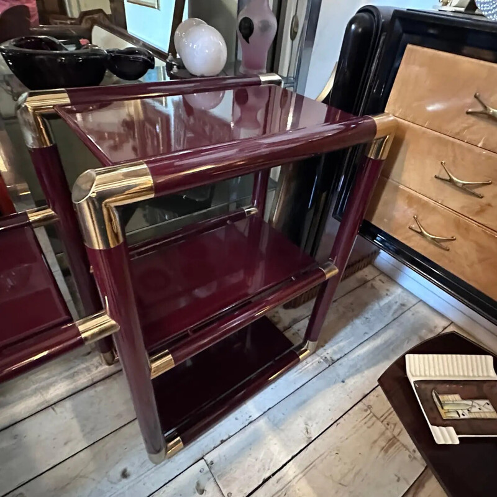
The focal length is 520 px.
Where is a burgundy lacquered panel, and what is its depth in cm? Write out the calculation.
Pixel: (191, 120)
Endpoints: (74, 130), (350, 115)
Apparent span = √((350 − 74)² + (130 − 115)²) = 276 px
Real span ≈ 52.2 cm
Depth = focal length × real span / apparent span = 520 × 52.2 / 276 = 98.3 cm
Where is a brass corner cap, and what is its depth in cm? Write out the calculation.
Pixel: (107, 198)
Endpoints: (83, 238), (138, 161)
Apparent span = √((138 − 83)² + (238 − 161)²) = 95 px
Real span ≈ 14.1 cm
Depth = focal length × real span / apparent span = 520 × 14.1 / 95 = 77.2 cm
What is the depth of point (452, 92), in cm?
102.5
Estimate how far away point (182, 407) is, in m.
1.290
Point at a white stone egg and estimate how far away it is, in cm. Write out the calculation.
Pixel: (204, 51)
Endpoints: (197, 25), (210, 75)
Apparent span = √((210 − 197)² + (75 − 25)²) = 52 px
Real span ≈ 12.9 cm
Depth = focal length × real span / apparent span = 520 × 12.9 / 52 = 129.0 cm
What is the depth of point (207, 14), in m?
1.547
